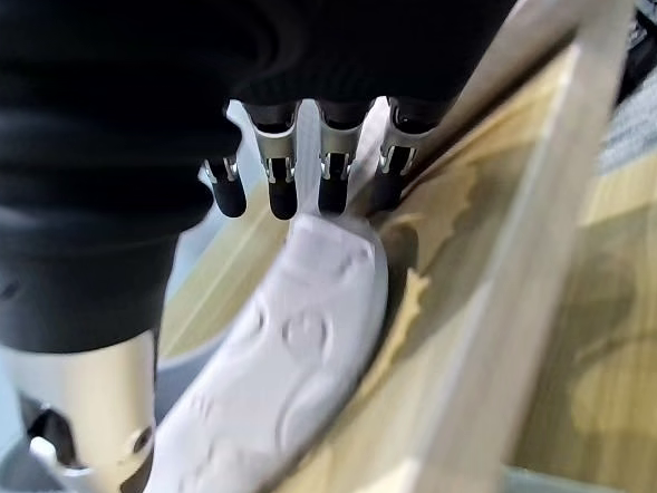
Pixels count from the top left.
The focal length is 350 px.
Could you work out the distance between the surface at x=142, y=309 and the surface at x=258, y=432?

66 mm

For this photo, is the surface at x=470, y=175 or the surface at x=133, y=139 closer to the camera?

the surface at x=133, y=139

I'd like to know the distance between the surface at x=483, y=365 and the surface at x=464, y=454.

17 mm

What distance separates the surface at x=425, y=267 from the camera?

105 mm

I want to know how far the surface at x=258, y=432 is from the camera.

105 mm

